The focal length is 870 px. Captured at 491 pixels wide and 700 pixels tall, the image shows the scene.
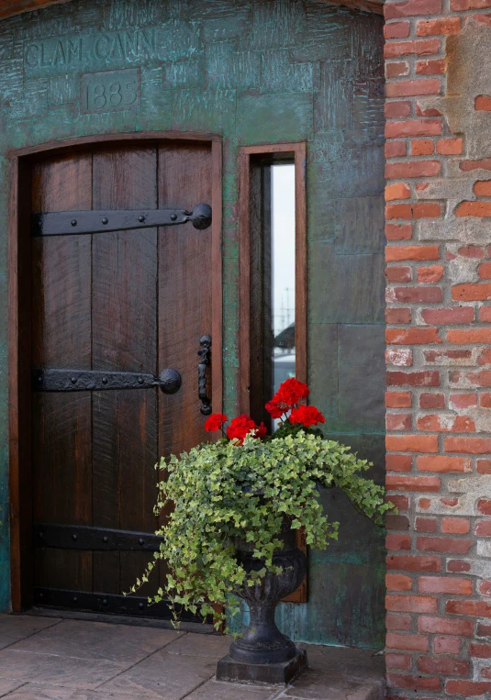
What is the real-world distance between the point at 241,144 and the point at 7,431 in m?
1.67

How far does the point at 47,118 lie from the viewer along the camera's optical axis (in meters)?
3.94

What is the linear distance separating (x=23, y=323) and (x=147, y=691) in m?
1.78

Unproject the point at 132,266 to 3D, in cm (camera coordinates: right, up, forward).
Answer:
(-50, 37, 388)

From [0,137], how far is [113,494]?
1.72 meters

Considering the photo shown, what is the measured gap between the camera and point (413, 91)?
2955mm

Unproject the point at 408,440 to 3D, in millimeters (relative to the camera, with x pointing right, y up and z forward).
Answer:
(558, -310, 2971)

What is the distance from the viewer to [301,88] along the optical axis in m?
3.56

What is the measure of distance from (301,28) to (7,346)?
6.22ft

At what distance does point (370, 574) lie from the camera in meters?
3.48

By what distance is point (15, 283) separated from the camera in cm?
396

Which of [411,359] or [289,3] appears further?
[289,3]

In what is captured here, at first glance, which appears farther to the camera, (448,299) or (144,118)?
(144,118)

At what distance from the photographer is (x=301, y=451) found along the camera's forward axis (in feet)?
9.77

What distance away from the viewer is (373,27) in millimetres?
3486

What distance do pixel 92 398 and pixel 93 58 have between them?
1.53 meters

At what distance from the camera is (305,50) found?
3.56 meters

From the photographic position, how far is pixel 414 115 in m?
2.96

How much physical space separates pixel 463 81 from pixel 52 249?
201cm

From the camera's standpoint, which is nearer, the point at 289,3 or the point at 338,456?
the point at 338,456

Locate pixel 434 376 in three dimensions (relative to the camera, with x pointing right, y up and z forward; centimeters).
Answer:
(64, -9, 294)
